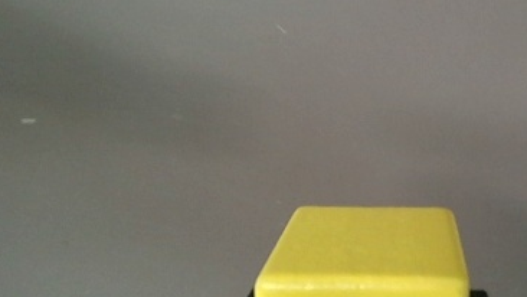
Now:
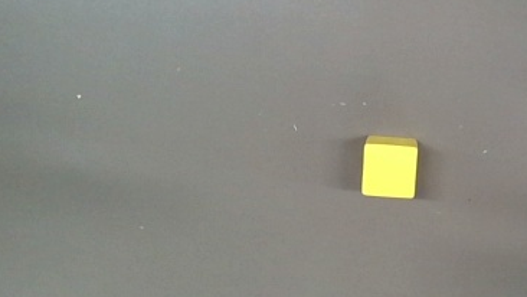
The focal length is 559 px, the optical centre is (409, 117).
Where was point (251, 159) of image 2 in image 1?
[255, 257]
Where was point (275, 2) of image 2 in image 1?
[337, 54]
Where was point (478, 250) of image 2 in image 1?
out of view
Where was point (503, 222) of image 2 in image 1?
out of view
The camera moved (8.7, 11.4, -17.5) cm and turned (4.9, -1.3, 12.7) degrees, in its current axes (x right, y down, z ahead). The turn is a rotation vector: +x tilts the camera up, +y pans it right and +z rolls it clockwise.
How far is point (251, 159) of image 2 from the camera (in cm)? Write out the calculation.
In image 1: (255, 257)
Lens distortion: small
With the camera's turn undone = (255, 257) rotated by (-4.9, 1.3, -12.7) degrees = (305, 338)
Shift in y = 338 - 159 = 179 px
Pixels from centre = 338 - 117 = 221 px
Depth = (focal length × move down - pixels from centre × move ahead) / shift = (559 × 11.4 - 221 × (-17.5)) / 179 = (6372.6 - (-3867.5)) / 179 = 10240.1 / 179 = 57.2 cm
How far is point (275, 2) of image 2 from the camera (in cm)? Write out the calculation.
In image 1: (337, 54)
Lens distortion: small
With the camera's turn undone = (337, 54) rotated by (-4.9, 1.3, -12.7) degrees = (343, 118)
Shift in y = 118 - 2 = 116 px
Pixels from centre = 118 - 117 = 1 px
Depth = (focal length × move down - pixels from centre × move ahead) / shift = (559 × 11.4 - 1 × (-17.5)) / 116 = (6372.6 - (-17.5)) / 116 = 6390.1 / 116 = 55.1 cm
